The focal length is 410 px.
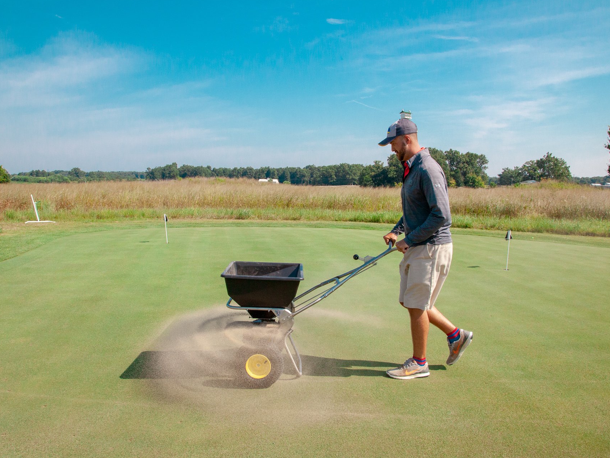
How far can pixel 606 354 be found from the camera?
136 inches

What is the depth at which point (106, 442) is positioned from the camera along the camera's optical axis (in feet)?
7.39

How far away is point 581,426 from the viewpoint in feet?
8.17

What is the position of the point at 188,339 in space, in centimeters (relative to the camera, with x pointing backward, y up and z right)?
(-376, -102, -108)

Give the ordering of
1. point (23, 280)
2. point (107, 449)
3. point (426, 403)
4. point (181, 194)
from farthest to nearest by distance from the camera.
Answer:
point (181, 194) → point (23, 280) → point (426, 403) → point (107, 449)

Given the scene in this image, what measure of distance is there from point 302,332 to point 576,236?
11980 millimetres

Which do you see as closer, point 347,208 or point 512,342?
point 512,342

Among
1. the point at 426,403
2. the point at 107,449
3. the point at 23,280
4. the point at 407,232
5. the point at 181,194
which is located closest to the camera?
the point at 107,449

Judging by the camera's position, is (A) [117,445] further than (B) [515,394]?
No

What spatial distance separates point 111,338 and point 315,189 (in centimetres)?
1869

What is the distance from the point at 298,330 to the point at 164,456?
6.91 feet

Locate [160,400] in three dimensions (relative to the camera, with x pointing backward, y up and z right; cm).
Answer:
(-274, -116, -97)

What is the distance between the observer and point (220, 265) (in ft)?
21.4

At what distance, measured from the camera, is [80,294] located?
496 cm

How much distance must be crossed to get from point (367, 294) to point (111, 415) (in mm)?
3380

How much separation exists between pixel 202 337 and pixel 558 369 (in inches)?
117

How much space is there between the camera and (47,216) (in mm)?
15836

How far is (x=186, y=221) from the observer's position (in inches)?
602

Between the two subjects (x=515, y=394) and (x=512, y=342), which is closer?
(x=515, y=394)

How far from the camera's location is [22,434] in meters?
2.31

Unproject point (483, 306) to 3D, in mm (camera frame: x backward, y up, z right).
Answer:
(-4667, -871, 2005)

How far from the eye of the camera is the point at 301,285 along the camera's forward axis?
5627mm

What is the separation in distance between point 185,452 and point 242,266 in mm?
1596
